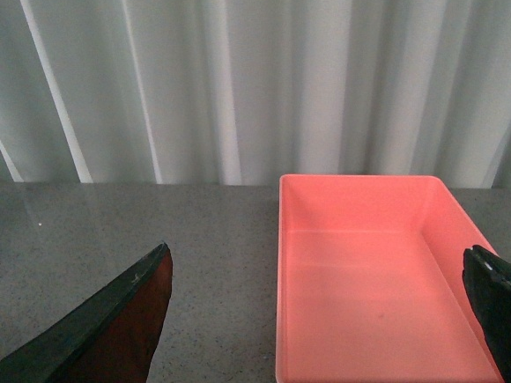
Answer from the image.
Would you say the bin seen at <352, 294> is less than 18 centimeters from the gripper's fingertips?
nope
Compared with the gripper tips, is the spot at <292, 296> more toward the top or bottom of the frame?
bottom
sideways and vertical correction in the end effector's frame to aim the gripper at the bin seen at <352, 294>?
8.5 centimeters to the right and 29.9 centimeters down
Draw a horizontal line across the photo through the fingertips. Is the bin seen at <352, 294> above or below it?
below
